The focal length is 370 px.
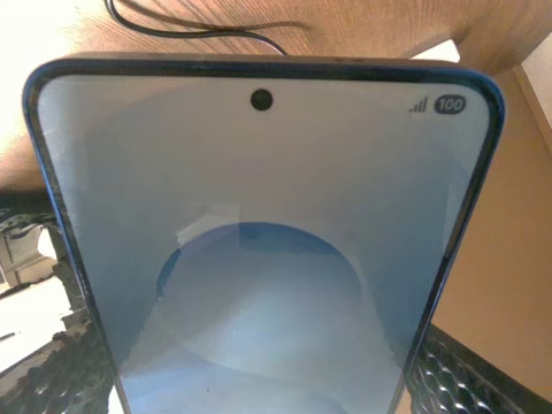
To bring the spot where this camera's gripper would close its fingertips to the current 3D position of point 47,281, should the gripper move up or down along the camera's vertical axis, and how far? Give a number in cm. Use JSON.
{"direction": "down", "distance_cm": 7.2}

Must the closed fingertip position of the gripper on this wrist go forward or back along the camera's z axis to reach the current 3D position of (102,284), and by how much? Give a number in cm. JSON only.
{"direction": "back", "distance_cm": 1.7}

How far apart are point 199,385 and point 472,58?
694 millimetres

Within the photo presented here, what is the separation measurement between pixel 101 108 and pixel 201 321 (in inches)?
1.94

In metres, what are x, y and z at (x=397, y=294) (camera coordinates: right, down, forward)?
(0.026, 0.019, 0.081)

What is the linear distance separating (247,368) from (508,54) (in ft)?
2.651

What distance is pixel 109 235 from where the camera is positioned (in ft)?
0.237

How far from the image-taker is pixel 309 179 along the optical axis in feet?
0.221

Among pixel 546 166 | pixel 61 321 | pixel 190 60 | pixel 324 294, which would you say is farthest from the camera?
pixel 546 166

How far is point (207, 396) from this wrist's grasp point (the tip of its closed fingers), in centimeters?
2.1

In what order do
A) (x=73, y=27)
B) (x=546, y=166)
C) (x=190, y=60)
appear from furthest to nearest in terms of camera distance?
1. (x=546, y=166)
2. (x=73, y=27)
3. (x=190, y=60)

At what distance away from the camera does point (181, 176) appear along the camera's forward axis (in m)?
0.066

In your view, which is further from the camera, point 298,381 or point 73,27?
point 73,27

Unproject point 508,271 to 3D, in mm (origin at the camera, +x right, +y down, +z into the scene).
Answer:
(510, 142, 823)

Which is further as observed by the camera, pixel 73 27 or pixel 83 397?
pixel 73 27

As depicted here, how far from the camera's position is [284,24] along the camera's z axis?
30.9 centimetres

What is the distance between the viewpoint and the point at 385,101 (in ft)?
0.198

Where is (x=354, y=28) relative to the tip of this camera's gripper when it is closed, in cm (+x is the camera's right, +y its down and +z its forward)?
(7.9, -20.7, 26.5)

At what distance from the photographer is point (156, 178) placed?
67 millimetres

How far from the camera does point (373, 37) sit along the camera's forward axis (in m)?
0.397

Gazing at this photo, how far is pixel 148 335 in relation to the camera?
3.34 inches

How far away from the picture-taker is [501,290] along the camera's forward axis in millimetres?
826

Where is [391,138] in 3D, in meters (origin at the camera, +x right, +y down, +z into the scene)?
(0.020, -0.012, 0.064)

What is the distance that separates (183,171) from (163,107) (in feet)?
0.038

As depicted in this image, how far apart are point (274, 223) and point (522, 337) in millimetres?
959

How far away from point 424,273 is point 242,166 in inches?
1.74

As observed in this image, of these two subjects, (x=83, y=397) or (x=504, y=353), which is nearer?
(x=83, y=397)
